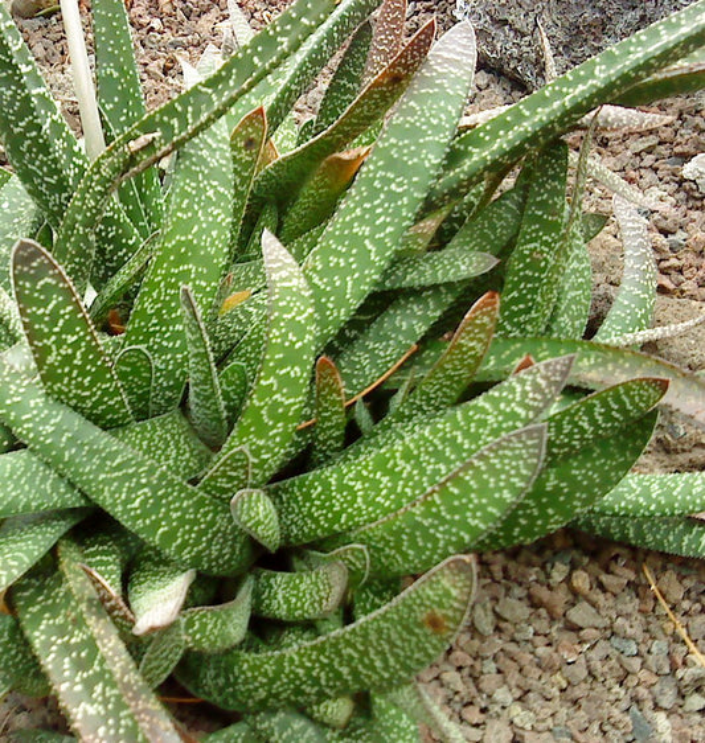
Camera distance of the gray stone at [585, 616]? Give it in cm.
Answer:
Maybe 65.4 centimeters.
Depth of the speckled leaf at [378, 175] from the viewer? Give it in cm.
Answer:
That's 62.4 centimeters.
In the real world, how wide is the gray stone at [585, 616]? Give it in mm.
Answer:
My estimate is 11 millimeters.
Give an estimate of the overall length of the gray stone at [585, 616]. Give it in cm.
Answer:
Somewhere around 1.8 centimeters.
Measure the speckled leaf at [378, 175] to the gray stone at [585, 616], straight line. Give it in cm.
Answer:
Around 21.4 centimeters.
